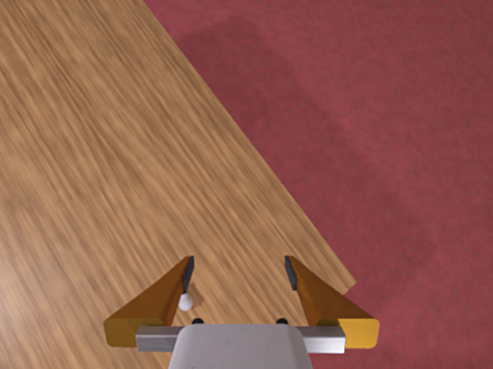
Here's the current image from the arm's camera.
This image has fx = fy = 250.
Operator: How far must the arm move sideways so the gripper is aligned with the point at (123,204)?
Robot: Left by 214 mm.
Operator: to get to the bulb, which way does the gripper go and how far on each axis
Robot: Left by 87 mm / down by 187 mm / forward by 199 mm.
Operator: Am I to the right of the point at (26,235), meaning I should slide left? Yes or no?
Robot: Yes.
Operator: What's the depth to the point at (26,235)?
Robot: ~420 mm.
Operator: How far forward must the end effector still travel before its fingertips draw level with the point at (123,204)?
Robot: ~286 mm.
